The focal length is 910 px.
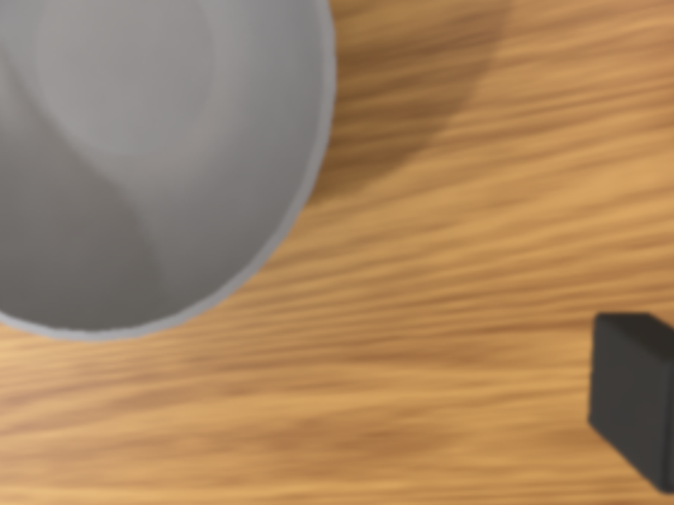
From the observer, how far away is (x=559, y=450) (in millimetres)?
296

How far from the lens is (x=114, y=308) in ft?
0.885

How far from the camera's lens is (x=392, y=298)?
29.4cm

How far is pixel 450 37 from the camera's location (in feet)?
0.883

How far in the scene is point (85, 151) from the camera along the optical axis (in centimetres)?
29.7

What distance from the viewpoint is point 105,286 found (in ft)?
0.913

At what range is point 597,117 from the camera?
268mm

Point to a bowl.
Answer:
(80, 54)
